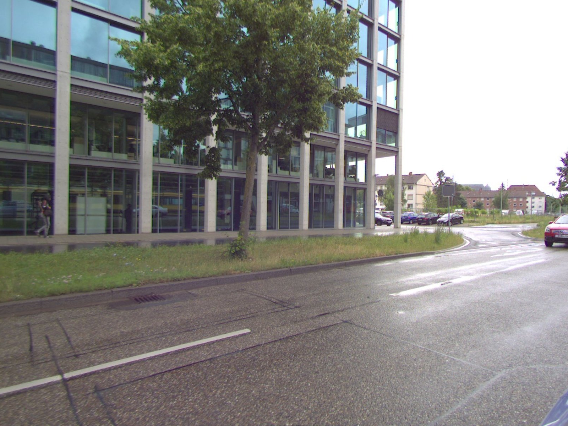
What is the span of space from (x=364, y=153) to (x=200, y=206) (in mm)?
17084

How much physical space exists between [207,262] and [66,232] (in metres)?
13.4

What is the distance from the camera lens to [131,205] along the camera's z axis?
21.9 metres

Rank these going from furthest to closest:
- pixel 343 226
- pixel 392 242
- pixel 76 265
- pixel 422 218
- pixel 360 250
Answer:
1. pixel 422 218
2. pixel 343 226
3. pixel 392 242
4. pixel 360 250
5. pixel 76 265

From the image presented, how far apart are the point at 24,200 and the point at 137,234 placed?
17.4ft

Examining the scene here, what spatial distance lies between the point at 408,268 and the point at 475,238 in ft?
44.6

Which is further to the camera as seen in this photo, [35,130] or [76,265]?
[35,130]

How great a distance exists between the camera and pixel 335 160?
1111 inches

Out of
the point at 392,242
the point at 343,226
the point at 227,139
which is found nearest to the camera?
the point at 227,139

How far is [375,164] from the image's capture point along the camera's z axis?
30.7 meters

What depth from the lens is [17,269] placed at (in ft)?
25.2

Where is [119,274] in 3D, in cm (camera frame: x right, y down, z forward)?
(-344, 123, 758)

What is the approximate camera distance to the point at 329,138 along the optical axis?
27455mm

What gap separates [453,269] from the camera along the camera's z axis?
915 cm

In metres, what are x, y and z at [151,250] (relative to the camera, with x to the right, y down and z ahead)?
(-4.30, 1.19, 11.76)

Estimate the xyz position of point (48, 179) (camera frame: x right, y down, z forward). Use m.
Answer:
(-11.72, -1.64, 18.17)

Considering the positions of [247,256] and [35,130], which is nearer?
[247,256]

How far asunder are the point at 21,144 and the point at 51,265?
12223 mm

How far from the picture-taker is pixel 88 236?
54.8 ft

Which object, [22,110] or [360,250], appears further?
[22,110]

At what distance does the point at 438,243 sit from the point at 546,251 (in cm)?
401

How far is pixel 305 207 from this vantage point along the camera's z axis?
2585 cm

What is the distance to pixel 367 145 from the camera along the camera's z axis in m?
30.2
